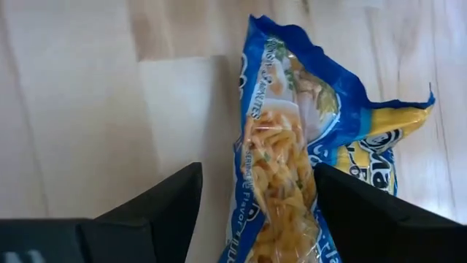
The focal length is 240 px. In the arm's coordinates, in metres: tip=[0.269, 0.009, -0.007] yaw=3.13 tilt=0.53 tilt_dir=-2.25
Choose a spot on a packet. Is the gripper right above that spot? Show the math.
Packet: at (314, 123)
Where the gripper would land: (260, 174)
Error right in the picture: about 0.018 m
Error up in the picture: about 0.023 m
Picture right, in the arm's axes = (cos(yaw), sin(yaw)) = (cos(3.13), sin(3.13)) = (-1.000, 0.012)
Picture up, in the arm's axes = (-sin(yaw), cos(yaw)) = (-0.012, -1.000)
Move = error right * picture right + error up * picture up = 0.018 * (-1.000, 0.012) + 0.023 * (-0.012, -1.000) = (-0.018, -0.023) m
Target = tip + move = (0.269, 0.009) + (-0.018, -0.023) = (0.251, -0.014) m
Distance to move = sqrt((-0.018)^2 + (-0.023)^2) = 0.029 m
Lined up (within 0.02 m)? 0.029 >= 0.02, so no
